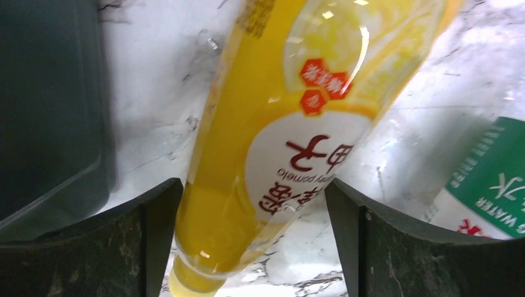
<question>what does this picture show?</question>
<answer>A close-up of a yellow bottle between two dark gripper fingers on a light speckled surface, with other items partly visible at the sides.</answer>
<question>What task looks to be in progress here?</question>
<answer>The gripper seems to be picking up or setting down a yellow bottle.</answer>
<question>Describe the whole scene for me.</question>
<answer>A yellow bottle with a pale label and red hexagon shapes lies on a pale, marbled surface, with dark gripper fingers on either side of its lower part. A dark object fills the left edge. On the right there's something clear with a green and white label, only partly in view.</answer>
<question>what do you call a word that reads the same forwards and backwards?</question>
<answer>It's called a palindrome.</answer>
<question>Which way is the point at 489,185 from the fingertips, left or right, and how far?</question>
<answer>Looks like 0.093 m to the right.</answer>
